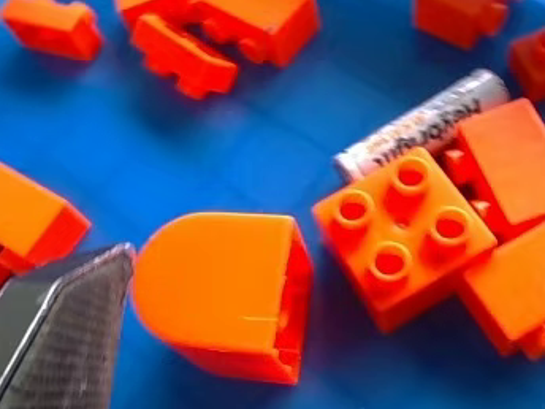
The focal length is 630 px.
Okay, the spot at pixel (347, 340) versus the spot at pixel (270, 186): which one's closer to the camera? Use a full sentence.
In the depth comparison of the spot at pixel (347, 340) and the spot at pixel (270, 186), the closer one is the spot at pixel (347, 340).
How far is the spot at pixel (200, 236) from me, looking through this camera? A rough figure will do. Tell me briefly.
The depth of the spot at pixel (200, 236) is 13cm.
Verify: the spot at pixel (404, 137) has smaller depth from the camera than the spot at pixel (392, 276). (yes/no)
No.
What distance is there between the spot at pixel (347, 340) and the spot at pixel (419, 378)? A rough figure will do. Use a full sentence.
Measured in 3D, the distance from the spot at pixel (347, 340) to the spot at pixel (419, 378) is 2cm.
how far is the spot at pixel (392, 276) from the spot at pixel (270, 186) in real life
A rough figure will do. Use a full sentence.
The distance separating the spot at pixel (270, 186) and the spot at pixel (392, 276) is roughly 5cm.
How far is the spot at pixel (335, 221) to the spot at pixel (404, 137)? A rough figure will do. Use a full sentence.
The 3D distance between the spot at pixel (335, 221) and the spot at pixel (404, 137) comes to 3cm.
